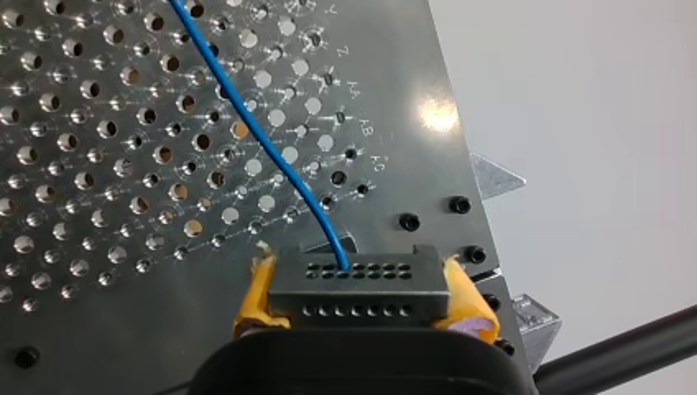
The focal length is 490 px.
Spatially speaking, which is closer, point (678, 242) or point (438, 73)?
point (438, 73)

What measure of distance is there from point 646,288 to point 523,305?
0.286 ft

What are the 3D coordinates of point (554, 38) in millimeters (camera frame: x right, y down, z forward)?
(117, -99, 286)

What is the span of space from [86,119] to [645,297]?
1.183 ft

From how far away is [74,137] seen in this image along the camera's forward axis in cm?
24.4

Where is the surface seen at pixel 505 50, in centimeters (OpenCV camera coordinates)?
(8.8, -9.2, 28.3)

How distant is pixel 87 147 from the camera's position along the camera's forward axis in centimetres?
24.4

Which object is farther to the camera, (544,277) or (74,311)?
(544,277)

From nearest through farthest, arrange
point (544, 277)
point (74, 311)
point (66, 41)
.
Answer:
point (66, 41), point (74, 311), point (544, 277)

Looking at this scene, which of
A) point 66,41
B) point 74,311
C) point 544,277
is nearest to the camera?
point 66,41

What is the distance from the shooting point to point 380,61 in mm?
254

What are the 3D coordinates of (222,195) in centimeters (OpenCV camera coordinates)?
(-6.6, -0.8, 25.5)

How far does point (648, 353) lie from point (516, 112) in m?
0.19

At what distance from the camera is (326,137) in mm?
257

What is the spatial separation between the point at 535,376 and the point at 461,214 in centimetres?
14.5

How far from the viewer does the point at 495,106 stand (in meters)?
0.29

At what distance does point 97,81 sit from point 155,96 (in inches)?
1.06

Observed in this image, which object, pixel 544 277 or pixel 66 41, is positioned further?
pixel 544 277

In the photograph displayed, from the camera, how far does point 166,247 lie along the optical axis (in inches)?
10.11

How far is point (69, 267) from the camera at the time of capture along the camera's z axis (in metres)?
0.25

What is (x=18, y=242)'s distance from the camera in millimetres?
247

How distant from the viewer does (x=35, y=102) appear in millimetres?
238

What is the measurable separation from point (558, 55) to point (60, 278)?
298 millimetres
